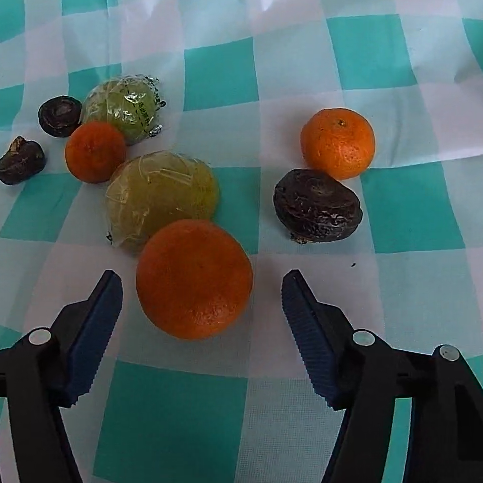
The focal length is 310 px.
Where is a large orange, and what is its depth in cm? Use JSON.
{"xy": [193, 273], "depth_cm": 10.3}
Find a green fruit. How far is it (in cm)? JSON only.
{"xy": [156, 189], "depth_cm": 14.4}
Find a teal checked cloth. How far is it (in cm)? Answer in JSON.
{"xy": [268, 10], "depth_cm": 20.8}
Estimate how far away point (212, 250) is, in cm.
10.8
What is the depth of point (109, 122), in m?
0.20
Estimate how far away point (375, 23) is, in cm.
16.9
